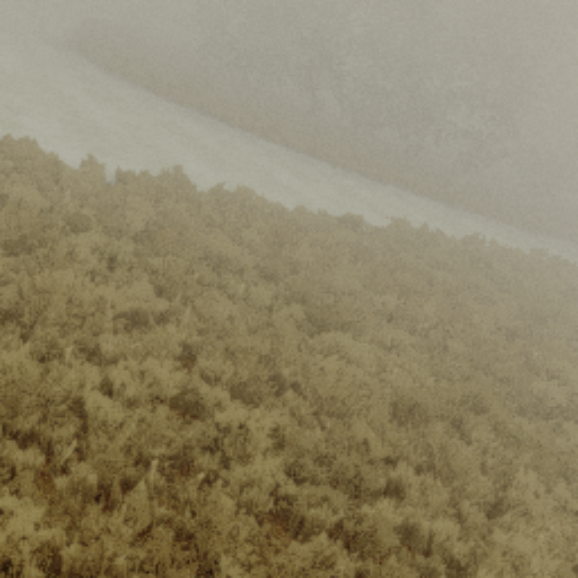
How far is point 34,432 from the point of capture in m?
6.42

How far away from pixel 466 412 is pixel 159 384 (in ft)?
16.8

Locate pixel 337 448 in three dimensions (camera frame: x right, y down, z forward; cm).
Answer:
(51, 177, 819)

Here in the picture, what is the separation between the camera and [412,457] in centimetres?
866

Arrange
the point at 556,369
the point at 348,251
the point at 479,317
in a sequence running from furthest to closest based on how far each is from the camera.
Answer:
1. the point at 348,251
2. the point at 479,317
3. the point at 556,369

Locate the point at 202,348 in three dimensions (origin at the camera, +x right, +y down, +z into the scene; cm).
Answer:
(-118, 79, 953)

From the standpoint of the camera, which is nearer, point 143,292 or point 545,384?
point 143,292

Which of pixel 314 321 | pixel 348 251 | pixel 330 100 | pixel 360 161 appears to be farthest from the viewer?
pixel 330 100

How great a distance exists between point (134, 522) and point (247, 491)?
52.3 inches

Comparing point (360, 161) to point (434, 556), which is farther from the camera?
point (360, 161)

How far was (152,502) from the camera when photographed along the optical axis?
6002 millimetres

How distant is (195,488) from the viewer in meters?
6.48

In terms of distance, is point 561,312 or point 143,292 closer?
point 143,292

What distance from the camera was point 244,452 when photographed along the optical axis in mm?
7244

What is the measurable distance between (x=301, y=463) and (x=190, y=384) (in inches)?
62.0

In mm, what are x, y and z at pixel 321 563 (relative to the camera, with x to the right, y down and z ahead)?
(260, 2387, 6398)

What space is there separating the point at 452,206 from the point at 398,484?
96.2ft
